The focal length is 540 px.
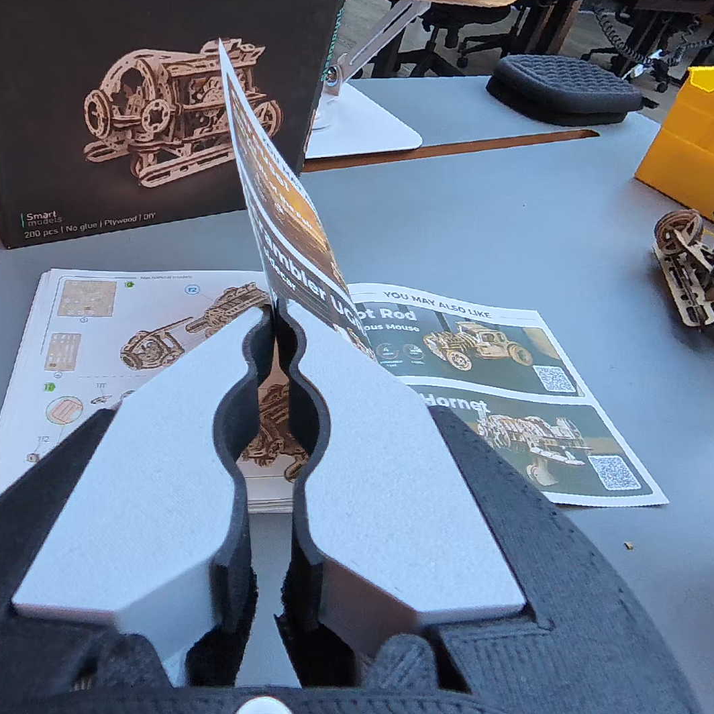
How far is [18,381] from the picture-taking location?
0.219 metres

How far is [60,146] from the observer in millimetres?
254

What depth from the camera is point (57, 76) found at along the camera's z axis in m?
0.231

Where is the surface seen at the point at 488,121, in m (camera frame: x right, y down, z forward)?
(0.137, -0.261, 0.626)

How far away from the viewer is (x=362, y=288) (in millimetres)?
330

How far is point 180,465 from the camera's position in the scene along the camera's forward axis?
8.1 centimetres

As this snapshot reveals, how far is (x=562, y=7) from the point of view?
10.102 ft

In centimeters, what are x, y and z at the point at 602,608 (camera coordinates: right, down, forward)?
(2.8, 3.0, 6.9)

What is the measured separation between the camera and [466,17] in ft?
8.851

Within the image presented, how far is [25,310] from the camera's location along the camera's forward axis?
248mm

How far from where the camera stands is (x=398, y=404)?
99 mm
